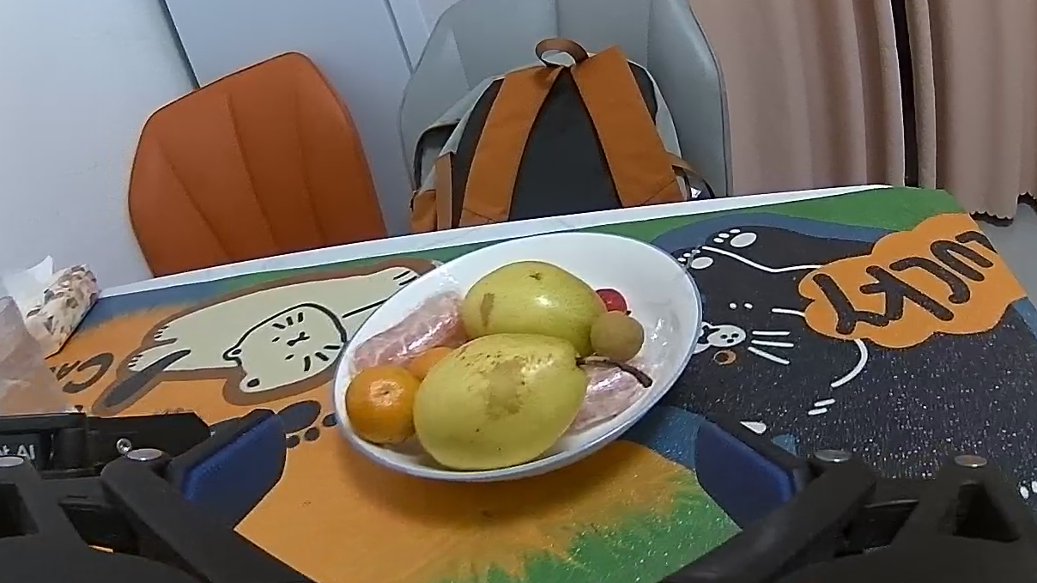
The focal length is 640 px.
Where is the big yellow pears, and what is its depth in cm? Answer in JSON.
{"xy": [500, 404], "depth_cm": 25.9}
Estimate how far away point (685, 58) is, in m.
0.728
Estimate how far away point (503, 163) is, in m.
0.771
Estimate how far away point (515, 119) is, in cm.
79.1
